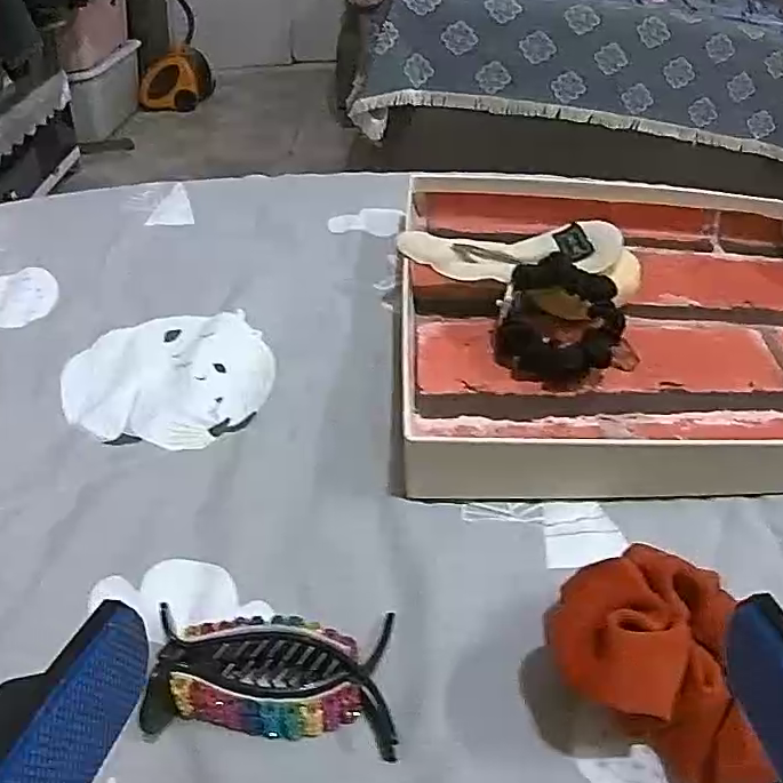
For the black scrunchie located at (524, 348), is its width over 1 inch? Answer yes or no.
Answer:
Yes
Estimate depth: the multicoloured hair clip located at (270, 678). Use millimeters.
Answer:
About 201 millimeters
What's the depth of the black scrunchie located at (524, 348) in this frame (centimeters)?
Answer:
About 33.1 centimeters
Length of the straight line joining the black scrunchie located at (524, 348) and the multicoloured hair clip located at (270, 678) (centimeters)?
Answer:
About 19.4 centimeters
